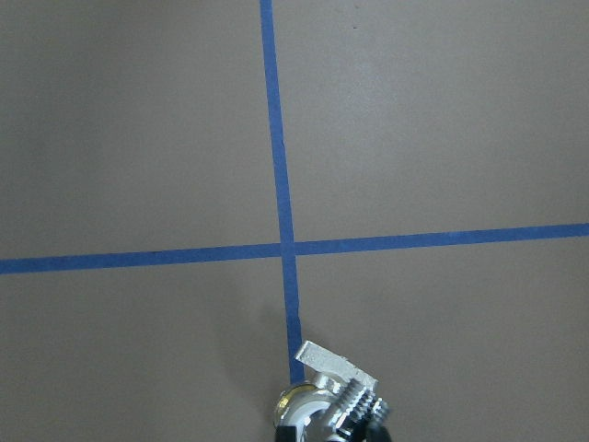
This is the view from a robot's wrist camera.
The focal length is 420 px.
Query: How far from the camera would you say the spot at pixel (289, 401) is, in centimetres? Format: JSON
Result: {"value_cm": 25.3}
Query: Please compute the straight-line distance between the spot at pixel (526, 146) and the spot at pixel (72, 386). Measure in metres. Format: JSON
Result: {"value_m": 0.375}
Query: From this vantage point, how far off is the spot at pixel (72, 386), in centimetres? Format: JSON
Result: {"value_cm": 27.3}
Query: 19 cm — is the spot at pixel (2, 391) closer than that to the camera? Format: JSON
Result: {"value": false}
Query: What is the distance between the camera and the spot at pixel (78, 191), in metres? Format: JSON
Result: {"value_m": 0.303}
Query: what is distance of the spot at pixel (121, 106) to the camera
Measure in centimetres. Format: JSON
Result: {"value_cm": 32.0}
